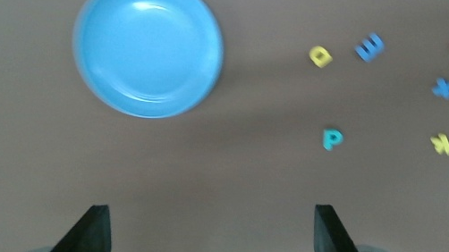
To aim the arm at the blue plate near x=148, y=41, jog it 4.5 inches to the left and 3.5 inches up.
